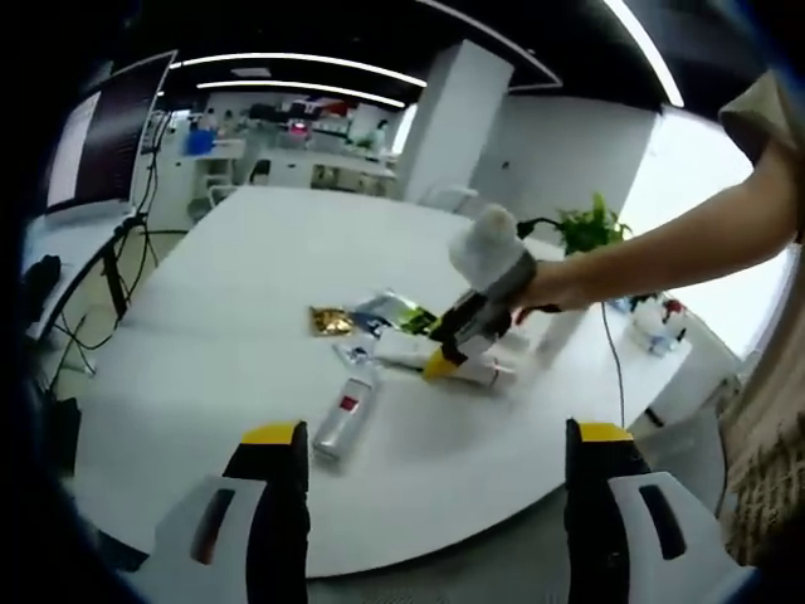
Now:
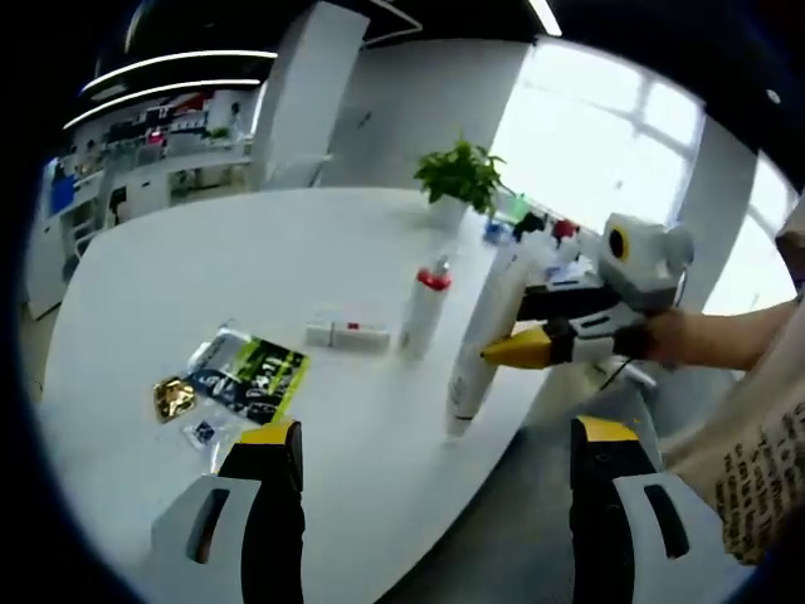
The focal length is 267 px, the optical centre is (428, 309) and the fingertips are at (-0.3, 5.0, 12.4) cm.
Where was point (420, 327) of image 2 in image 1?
[555, 342]
